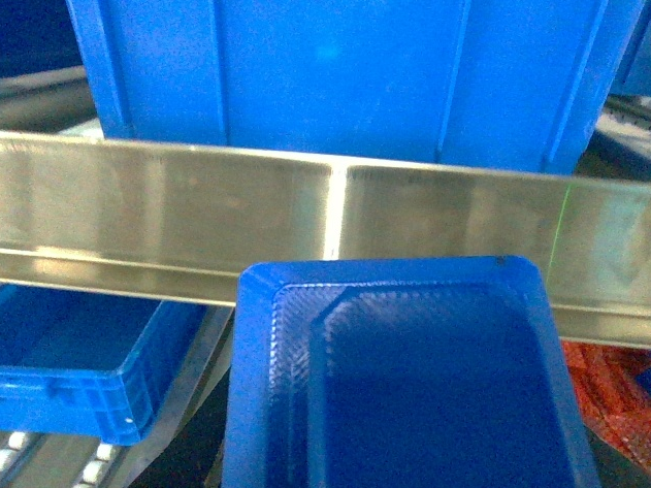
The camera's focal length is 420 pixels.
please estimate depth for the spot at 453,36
I'd say 225 mm.
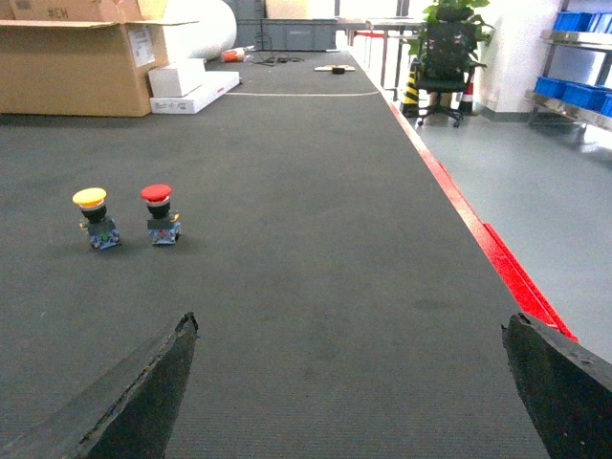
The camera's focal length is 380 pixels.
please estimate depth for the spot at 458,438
I'd say 301 mm.
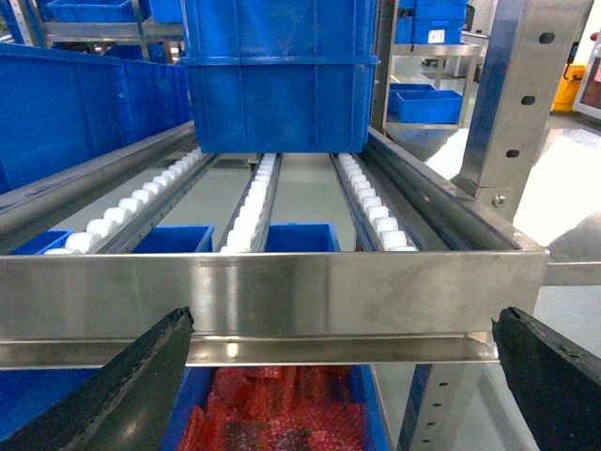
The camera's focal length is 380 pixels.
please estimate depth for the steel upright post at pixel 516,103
I'd say 326 mm.
